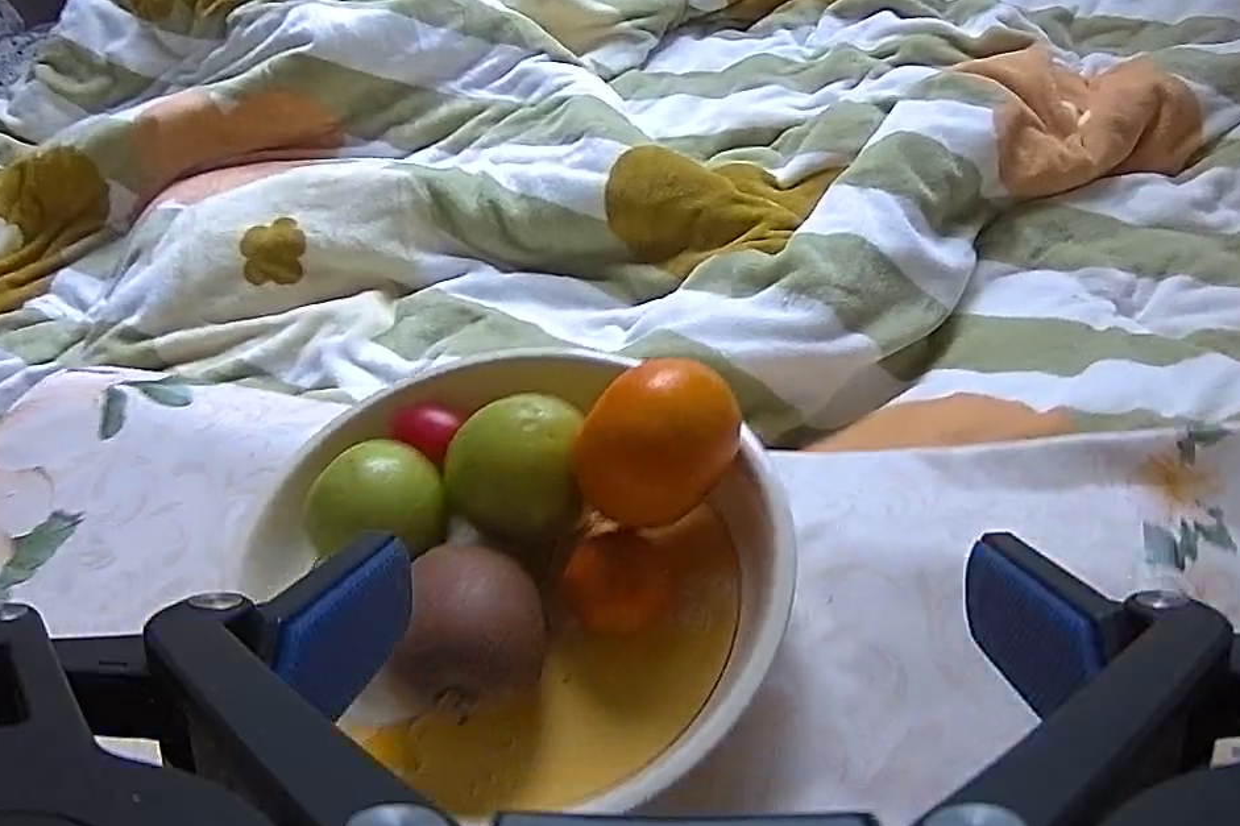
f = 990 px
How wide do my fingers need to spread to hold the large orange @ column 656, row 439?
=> 4.5 centimeters.
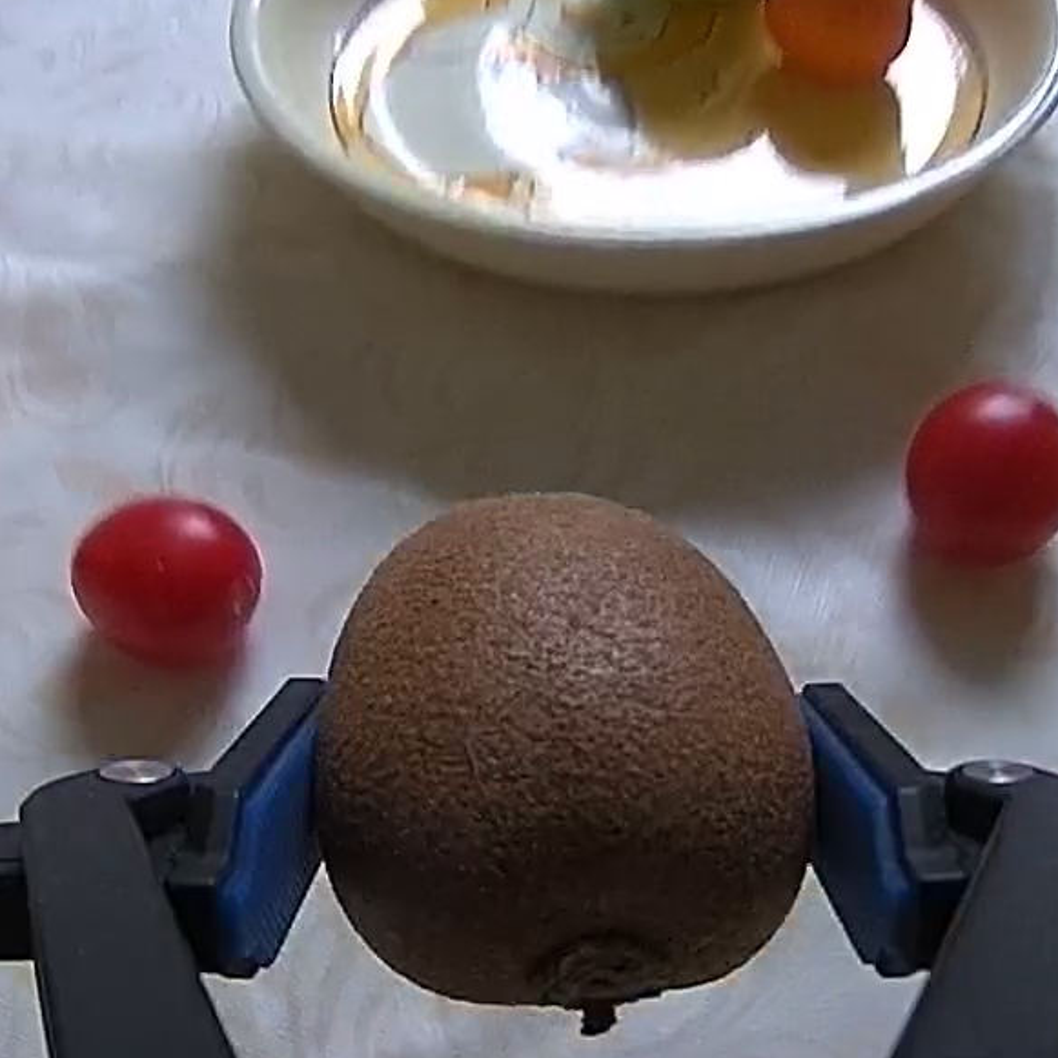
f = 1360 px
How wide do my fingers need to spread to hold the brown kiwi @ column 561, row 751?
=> 4.3 centimeters.
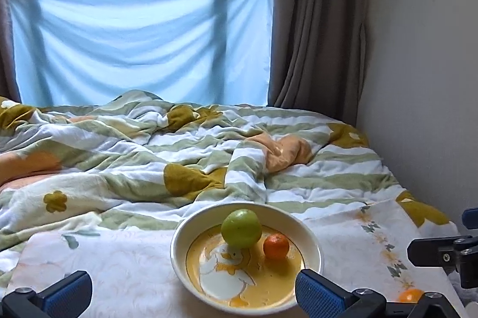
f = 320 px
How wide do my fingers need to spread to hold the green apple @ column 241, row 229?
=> 5.2 centimeters.
